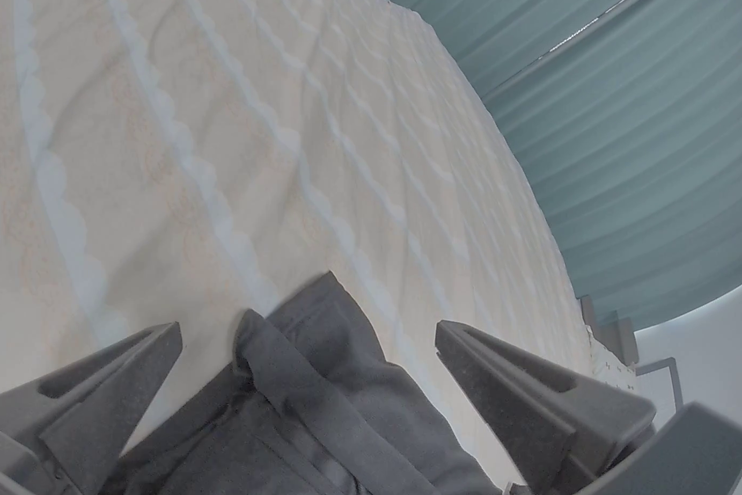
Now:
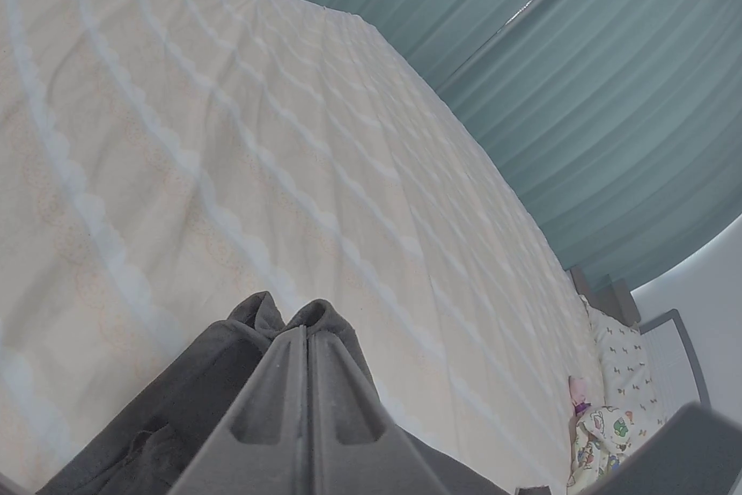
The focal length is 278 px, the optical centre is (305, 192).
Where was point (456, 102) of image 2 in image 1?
[496, 116]
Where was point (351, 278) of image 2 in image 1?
[413, 269]
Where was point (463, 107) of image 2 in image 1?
[502, 122]
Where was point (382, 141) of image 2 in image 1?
[440, 144]
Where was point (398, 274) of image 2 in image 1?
[448, 271]
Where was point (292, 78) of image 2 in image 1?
[366, 70]
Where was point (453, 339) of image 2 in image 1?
hidden
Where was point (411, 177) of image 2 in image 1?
[461, 183]
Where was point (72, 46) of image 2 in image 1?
[169, 6]
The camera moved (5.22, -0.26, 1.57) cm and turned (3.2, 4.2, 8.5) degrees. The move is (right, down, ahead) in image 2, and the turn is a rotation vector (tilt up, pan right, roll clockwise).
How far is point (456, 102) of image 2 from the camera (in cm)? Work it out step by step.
In image 1: (496, 116)
Lens distortion: too large to triangulate
Estimated depth ~ 127.0 cm
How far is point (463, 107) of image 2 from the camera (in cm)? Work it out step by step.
In image 1: (502, 122)
Lens distortion: too large to triangulate
Estimated depth ~ 125.8 cm
